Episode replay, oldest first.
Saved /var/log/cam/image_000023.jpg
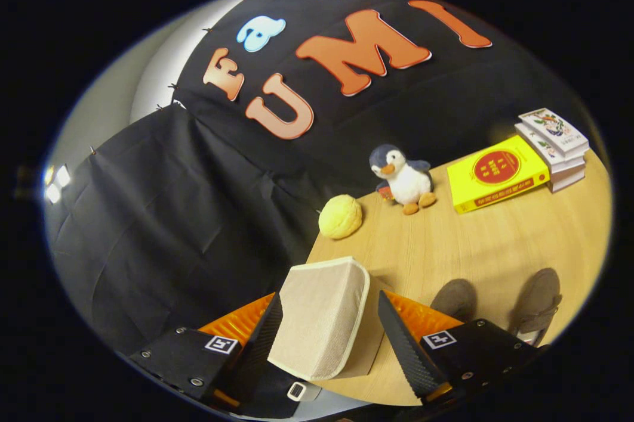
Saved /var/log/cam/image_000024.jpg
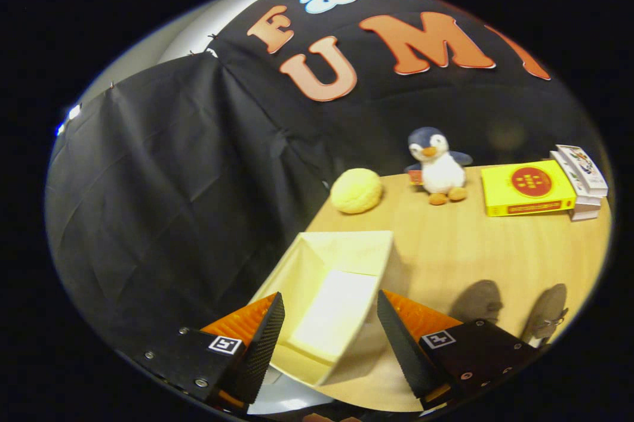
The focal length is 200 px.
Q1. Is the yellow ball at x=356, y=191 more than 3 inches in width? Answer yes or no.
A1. Yes

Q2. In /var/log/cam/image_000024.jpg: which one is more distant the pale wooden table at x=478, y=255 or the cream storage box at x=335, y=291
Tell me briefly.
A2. I'd go with the cream storage box.

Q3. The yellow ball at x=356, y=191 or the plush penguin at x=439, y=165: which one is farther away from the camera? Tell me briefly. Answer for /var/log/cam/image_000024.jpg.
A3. The yellow ball lies farther out.

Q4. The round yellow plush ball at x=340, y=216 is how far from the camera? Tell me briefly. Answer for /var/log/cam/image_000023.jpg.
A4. Looks like 25.2 inches.

